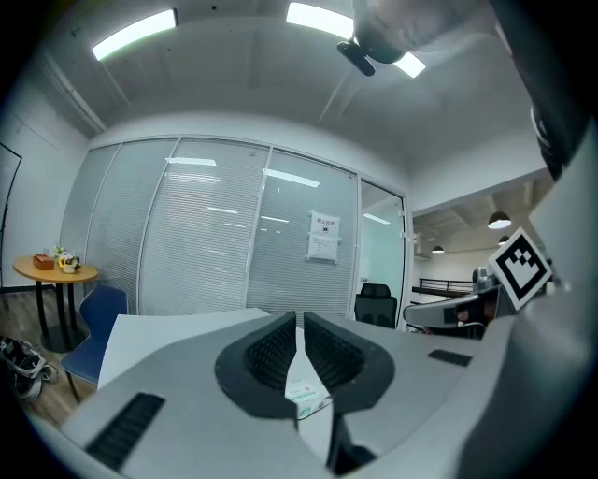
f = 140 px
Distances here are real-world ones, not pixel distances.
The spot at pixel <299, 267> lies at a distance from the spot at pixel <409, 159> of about 3031 millimeters.
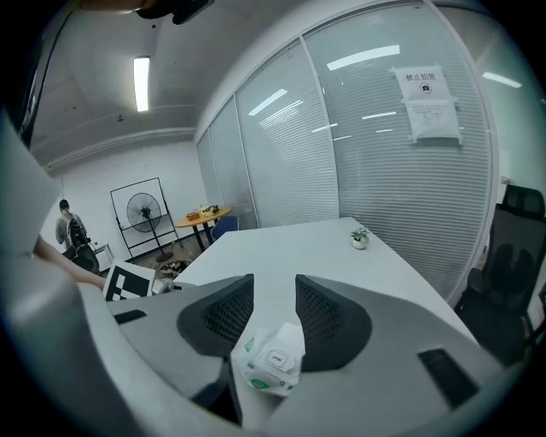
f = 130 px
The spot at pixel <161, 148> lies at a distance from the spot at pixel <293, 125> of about 4010 millimeters.
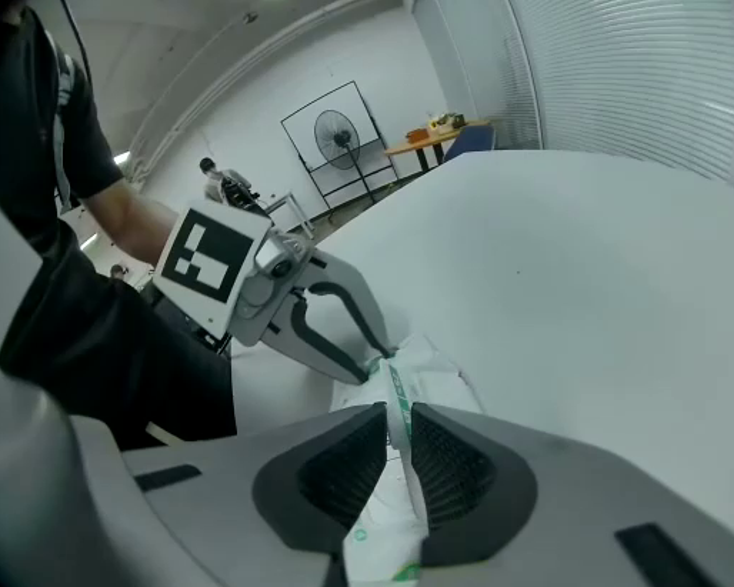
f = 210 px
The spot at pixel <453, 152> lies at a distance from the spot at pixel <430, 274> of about 1218 millimeters.
